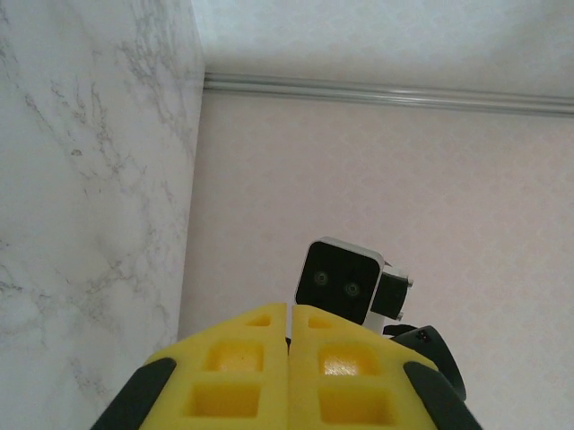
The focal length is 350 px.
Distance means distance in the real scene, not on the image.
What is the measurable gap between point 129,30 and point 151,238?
0.24 m

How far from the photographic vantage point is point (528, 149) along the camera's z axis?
83.5 cm

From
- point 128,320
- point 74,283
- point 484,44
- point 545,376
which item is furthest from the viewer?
point 545,376

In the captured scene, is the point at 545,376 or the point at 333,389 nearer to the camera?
the point at 333,389

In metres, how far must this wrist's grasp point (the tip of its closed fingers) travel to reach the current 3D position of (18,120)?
0.21

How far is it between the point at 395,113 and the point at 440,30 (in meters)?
0.22

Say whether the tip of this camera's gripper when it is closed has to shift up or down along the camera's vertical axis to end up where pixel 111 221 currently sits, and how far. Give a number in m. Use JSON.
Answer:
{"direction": "up", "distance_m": 0.022}

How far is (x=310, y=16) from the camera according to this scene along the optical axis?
0.63 metres

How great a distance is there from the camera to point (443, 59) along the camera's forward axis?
71.9cm

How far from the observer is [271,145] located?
78.6 centimetres

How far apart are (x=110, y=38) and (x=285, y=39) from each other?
0.45 metres

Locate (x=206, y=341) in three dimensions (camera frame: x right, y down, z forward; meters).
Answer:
(-0.016, 0.026, 0.071)

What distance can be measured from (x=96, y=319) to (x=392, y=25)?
65.5 cm

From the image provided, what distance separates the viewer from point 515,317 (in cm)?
73.9

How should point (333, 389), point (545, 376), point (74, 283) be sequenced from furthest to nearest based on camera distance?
point (545, 376) > point (74, 283) > point (333, 389)

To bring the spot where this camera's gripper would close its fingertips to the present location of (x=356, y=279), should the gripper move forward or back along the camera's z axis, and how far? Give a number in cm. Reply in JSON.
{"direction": "forward", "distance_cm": 9.7}

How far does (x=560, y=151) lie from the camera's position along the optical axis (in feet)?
2.75

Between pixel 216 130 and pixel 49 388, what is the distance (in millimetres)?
622

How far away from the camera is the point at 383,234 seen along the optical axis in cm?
75.8

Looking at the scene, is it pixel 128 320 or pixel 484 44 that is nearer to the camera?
pixel 128 320

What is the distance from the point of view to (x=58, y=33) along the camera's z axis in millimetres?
234

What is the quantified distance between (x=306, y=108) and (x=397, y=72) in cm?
21.5

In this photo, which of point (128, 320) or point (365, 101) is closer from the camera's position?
point (128, 320)

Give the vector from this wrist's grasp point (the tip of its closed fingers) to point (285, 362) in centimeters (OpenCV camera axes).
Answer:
(-0.1, -0.2, -3.1)

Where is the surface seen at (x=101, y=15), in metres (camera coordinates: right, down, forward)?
(-0.155, -0.166, 0.292)

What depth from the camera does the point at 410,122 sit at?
82.9 cm

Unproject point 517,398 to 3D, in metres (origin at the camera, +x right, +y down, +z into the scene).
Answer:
(0.469, 0.374, 0.702)
